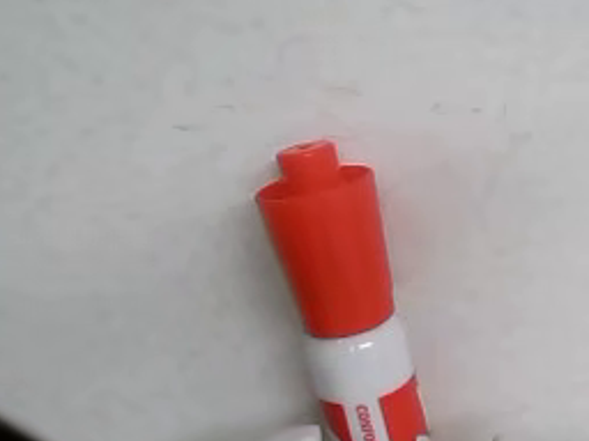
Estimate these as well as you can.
Q: how far away is the spot at (203, 249) from the camera in this shot
I need it in cm.
A: around 13 centimetres
Q: the depth at the spot at (511, 14), in cm?
A: around 12 centimetres
Q: Estimate the distance between the camera and the red marker at (330, 256). I need it in cm.
A: around 12 centimetres
Q: What's the distance from my viewpoint to the spot at (316, 364), in cm?
A: around 12 centimetres
Q: Range to the spot at (272, 267), in cm?
A: around 13 centimetres
Q: How far away does the spot at (406, 109) sit from the point where this was shot, in cm?
A: around 12 centimetres
